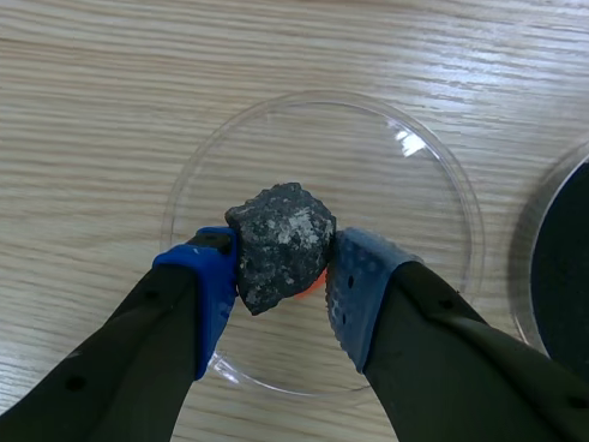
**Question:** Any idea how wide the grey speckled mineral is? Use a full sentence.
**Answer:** The span of the grey speckled mineral from edge to edge is 28 millimetres.

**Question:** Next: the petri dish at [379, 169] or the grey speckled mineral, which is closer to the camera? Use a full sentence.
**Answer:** For the petri dish at [379, 169] versus the grey speckled mineral, closer to the camera is the grey speckled mineral.

